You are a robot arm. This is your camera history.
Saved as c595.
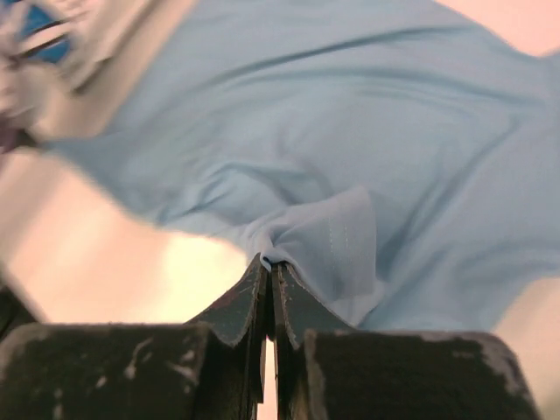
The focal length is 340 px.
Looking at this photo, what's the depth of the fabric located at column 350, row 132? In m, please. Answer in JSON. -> {"result_m": 0.38}
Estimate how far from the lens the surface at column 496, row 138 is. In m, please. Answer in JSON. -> {"result_m": 0.34}
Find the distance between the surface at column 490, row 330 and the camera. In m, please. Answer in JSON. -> {"result_m": 0.31}
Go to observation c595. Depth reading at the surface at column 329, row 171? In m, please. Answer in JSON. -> {"result_m": 0.38}
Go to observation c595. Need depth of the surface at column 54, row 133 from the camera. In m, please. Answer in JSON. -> {"result_m": 0.49}
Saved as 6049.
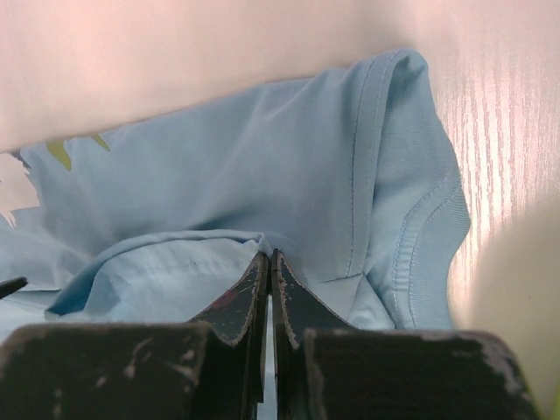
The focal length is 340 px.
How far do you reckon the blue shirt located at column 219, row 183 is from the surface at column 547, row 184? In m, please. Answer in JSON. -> {"result_m": 0.15}
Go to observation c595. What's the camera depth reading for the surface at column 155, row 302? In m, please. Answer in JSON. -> {"result_m": 0.41}
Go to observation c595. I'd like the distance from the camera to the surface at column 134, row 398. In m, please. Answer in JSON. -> {"result_m": 0.03}
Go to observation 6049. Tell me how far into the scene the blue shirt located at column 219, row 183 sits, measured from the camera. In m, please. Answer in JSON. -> {"result_m": 0.19}
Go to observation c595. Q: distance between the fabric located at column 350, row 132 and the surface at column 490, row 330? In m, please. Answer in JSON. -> {"result_m": 0.24}
